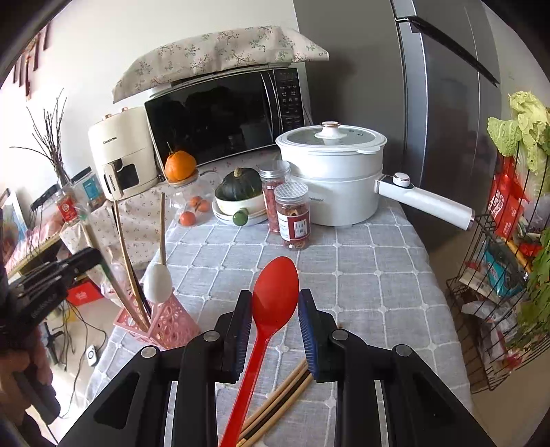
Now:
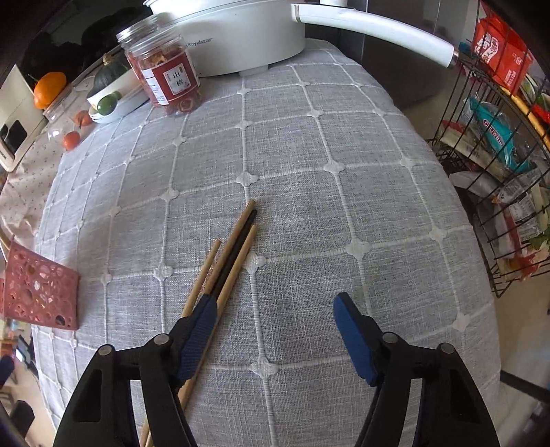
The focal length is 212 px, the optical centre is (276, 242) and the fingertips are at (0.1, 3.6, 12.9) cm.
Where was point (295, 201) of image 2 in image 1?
[360, 325]
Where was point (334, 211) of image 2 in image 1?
[379, 333]
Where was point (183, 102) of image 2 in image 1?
[299, 242]
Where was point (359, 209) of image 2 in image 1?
[391, 332]
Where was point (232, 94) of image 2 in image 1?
[330, 245]
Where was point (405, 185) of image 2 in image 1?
[420, 320]
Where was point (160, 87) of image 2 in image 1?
[288, 229]
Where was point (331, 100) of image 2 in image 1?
[389, 262]
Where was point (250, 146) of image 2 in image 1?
[340, 289]
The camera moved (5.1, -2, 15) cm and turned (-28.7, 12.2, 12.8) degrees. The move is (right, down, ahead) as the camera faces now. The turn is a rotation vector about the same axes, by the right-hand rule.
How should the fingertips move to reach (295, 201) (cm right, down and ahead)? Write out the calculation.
Same point in image 1: (360, 325)
Lens distortion: too large to triangulate
Estimated depth ~ 15.3 cm
Right of the camera = (x - centre x) * depth / focal length = (295 - 276) * 15.3 / 212 = 1.4 cm
Down from the camera = (y - centre y) * depth / focal length = (201 - 242) * 15.3 / 212 = -3.0 cm
From the fingertips = (right, down, depth) - fingertips = (1.4, -3.0, 15.3) - (0.1, 3.6, 12.9) = (1.3, -6.6, 2.4) cm
Between the fingers? no
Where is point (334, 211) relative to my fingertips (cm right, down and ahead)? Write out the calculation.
Same point in image 1: (379, 333)
Lens distortion: too large to triangulate
Estimated depth ~ 14.8 cm
Right of the camera ~ 4.2 cm
Down from the camera ~ -2.2 cm
From the fingertips = (right, down, depth) - fingertips = (4.2, -2.2, 14.8) - (0.1, 3.6, 12.9) = (4.1, -5.8, 1.9) cm
Between the fingers? no
